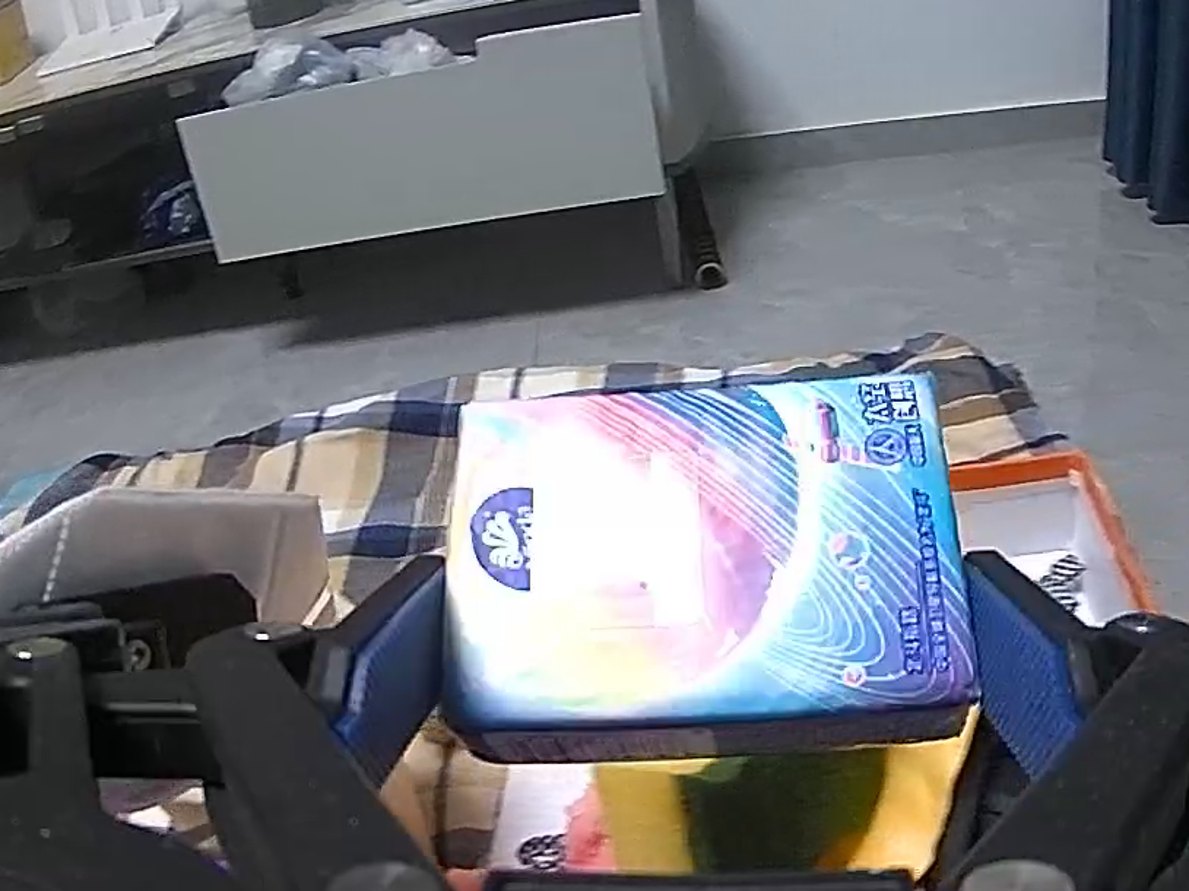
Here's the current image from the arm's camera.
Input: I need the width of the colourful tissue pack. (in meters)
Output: I'd say 0.064 metres.
